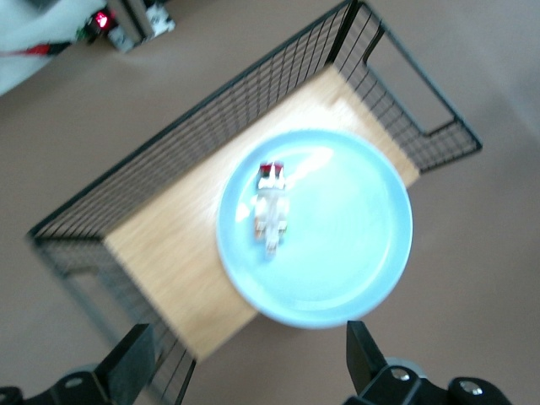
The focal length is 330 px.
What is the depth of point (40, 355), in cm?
44.0
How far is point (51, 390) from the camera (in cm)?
10.2
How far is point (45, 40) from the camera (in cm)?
43.0
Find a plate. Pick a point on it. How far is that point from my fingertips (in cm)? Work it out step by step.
Where the fingertips would meet: pixel (252, 329), depth ≈ 16.4 cm
Plate: pixel (343, 249), depth ≈ 31.6 cm
Forward = object depth - fingertip depth = 31.6 - 16.4 = 15.2 cm
Right of the fingertips ≈ 7.9 cm
Down from the fingertips ≈ -2.1 cm
Straight-line distance = sqrt(forward^2 + right^2 + down^2) = sqrt(15.2^2 + 7.9^2 + (-2.1)^2) = 17.3 cm
